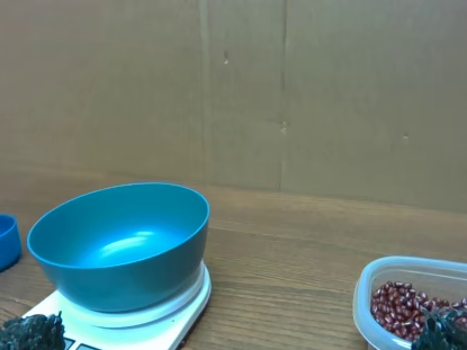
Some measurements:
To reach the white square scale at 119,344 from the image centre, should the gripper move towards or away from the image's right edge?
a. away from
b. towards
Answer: a
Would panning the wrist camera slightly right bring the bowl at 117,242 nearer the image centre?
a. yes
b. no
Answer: b
